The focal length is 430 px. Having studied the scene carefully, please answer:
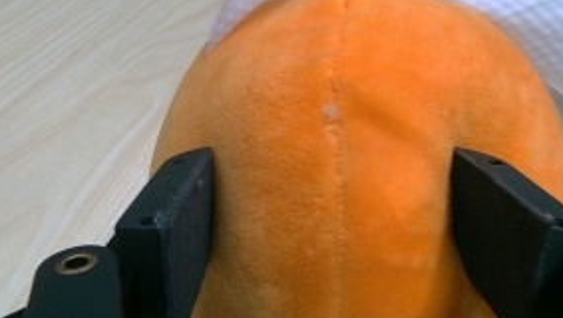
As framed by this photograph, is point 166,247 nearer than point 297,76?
Yes

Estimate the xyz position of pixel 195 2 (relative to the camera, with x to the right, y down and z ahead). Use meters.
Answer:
(-0.057, -0.104, 0.287)

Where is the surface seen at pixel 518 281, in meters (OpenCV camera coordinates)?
(0.039, 0.020, 0.070)

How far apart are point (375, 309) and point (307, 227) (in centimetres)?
1.9

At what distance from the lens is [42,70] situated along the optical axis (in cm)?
22.6

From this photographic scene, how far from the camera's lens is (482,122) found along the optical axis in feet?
0.301

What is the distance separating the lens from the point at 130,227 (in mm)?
64

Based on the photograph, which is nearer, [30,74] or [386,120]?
[386,120]

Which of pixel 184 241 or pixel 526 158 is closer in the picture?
pixel 184 241

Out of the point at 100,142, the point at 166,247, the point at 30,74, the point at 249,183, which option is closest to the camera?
the point at 166,247

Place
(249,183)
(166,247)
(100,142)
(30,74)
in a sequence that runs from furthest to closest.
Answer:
1. (30,74)
2. (100,142)
3. (249,183)
4. (166,247)

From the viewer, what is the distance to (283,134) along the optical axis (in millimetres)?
84

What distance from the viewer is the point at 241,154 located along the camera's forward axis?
0.284 feet

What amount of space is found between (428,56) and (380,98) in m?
0.016

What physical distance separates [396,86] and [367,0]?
0.023 m

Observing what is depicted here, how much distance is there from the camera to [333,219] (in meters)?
0.078

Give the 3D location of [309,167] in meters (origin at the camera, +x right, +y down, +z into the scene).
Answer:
(0.005, 0.002, 0.081)

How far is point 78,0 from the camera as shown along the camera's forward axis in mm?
274

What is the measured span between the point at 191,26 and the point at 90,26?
0.059 meters

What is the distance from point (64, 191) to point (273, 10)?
0.415 feet

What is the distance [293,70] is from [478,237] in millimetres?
48

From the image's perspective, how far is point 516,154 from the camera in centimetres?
9.3

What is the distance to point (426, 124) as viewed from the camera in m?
0.087
